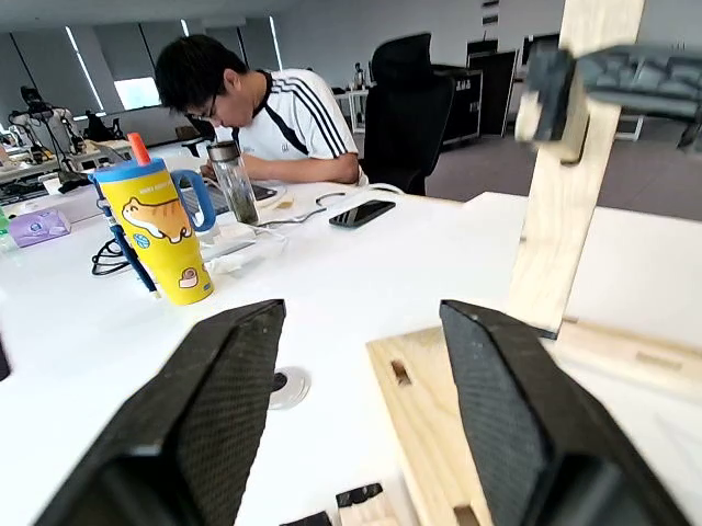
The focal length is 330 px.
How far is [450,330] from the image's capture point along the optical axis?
92mm

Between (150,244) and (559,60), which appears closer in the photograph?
(559,60)

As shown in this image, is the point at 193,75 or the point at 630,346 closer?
the point at 630,346

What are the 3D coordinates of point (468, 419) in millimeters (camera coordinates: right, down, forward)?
(26, 31, 79)

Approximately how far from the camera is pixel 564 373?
0.198ft

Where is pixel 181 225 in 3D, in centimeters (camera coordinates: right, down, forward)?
(-25.3, -8.9, 47.7)

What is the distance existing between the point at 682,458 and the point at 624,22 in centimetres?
28.9

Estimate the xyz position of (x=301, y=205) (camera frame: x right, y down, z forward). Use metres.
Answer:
(-0.151, -0.215, 0.870)

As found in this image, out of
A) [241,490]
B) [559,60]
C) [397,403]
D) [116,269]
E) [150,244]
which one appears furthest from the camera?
[116,269]

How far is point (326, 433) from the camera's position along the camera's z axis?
0.297 metres

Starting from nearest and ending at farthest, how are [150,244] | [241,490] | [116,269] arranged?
1. [241,490]
2. [150,244]
3. [116,269]

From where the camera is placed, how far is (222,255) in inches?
24.82

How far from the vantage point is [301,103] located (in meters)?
1.015

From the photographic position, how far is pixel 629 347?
30.2 cm

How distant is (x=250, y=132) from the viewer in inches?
45.24

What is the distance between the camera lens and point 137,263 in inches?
19.36

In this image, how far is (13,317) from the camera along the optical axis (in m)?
0.575

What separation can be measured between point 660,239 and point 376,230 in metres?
0.446

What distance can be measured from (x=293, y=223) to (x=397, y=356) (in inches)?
21.06

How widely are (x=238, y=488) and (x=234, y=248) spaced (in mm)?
628

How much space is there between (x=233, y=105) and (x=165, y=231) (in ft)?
2.406

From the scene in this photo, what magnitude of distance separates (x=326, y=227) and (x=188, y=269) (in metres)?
0.302

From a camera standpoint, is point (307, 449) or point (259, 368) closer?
point (259, 368)
